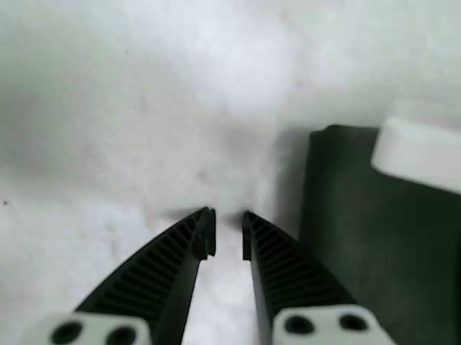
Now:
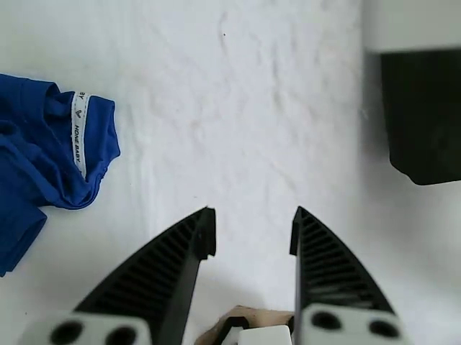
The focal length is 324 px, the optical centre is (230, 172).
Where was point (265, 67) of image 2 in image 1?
[99, 255]
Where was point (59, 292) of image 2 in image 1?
out of view
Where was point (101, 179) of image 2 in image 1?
out of view
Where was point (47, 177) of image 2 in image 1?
out of view
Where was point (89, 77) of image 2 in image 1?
out of view
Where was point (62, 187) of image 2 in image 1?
out of view
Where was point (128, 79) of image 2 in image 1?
out of view
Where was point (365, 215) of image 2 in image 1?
out of view
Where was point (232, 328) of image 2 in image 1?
out of view
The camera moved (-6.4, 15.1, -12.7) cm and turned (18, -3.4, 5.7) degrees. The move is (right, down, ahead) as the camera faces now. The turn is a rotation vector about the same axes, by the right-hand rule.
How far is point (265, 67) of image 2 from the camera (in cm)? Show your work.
In image 1: (99, 255)
Lens distortion: small
With the camera's turn undone = (99, 255) rotated by (-18, 3.4, -5.7) degrees = (118, 388)
Shift in y = 388 - 67 = 321 px
Pixels from centre = 388 - 172 = 216 px
Depth = (focal length × move down - pixels from centre × move ahead) / shift = (324 × 15.1 - 216 × (-12.7)) / 321 = (4892.4 - (-2743.2)) / 321 = 7635.6 / 321 = 23.8 cm
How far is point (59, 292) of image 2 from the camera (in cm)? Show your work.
In image 1: out of view, so can't triangulate
Estimated depth ≈ 28.6 cm
